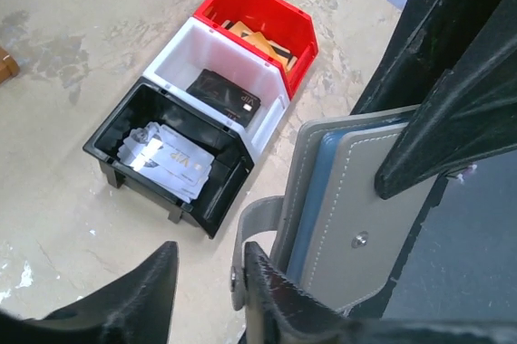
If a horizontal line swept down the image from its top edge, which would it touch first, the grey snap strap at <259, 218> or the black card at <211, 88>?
the black card
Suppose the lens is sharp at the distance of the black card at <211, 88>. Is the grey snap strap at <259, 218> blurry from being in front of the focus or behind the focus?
in front of the focus
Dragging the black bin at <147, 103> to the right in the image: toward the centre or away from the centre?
toward the centre
